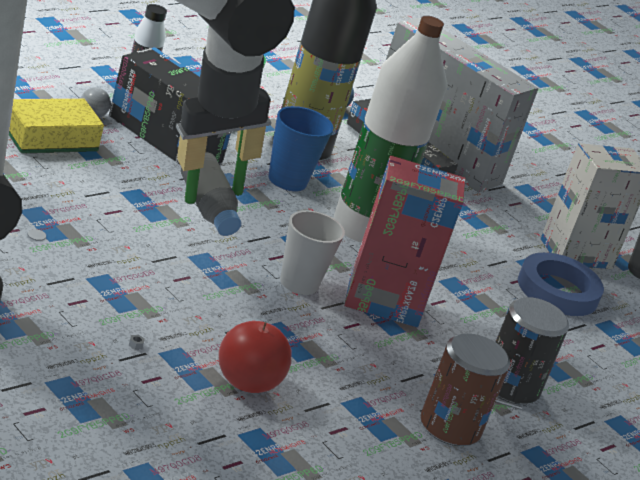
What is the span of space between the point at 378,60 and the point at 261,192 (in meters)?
0.54

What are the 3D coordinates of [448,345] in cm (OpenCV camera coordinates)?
(14.3, 11.7, 188.3)

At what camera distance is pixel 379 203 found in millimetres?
2018

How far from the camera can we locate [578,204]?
7.497 ft

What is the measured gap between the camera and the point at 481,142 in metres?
2.42

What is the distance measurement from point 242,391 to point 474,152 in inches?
27.08

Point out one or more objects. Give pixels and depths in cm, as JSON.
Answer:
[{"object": "bottle", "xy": [216, 197], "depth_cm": 197.8}]

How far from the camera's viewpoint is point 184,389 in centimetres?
186.7

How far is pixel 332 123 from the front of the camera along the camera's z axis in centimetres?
237.1

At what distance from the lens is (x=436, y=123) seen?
2466 millimetres

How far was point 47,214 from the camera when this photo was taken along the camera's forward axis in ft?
6.86

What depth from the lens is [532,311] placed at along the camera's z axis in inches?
78.26

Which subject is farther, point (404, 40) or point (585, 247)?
point (404, 40)

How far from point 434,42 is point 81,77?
1.867 ft

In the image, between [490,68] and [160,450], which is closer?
[160,450]

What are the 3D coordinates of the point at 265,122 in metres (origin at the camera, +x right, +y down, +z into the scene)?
(-0.062, -0.134, 1.935)

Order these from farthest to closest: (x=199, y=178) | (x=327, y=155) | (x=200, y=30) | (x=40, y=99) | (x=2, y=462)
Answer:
(x=200, y=30) → (x=327, y=155) → (x=40, y=99) → (x=199, y=178) → (x=2, y=462)

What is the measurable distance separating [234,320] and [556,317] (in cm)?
38.0
